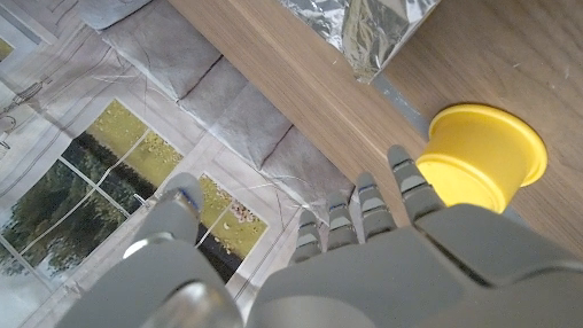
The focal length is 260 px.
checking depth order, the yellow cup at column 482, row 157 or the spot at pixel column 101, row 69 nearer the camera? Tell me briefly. I'd say the yellow cup at column 482, row 157.
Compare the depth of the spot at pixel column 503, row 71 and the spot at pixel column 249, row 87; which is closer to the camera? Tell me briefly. That would be the spot at pixel column 503, row 71.
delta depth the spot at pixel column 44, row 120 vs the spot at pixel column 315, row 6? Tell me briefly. Around 22.8 cm deeper.
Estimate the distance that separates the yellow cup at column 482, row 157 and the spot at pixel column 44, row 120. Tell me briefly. It's about 61.7 cm.
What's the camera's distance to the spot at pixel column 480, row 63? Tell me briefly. I'd estimate 16.3 cm.
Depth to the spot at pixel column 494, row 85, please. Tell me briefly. I'd say 16.6 cm.
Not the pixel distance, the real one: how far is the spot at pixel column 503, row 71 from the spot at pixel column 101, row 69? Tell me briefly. approx 59.0 cm
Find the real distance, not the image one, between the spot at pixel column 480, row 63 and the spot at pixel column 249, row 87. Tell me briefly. About 40.8 cm.
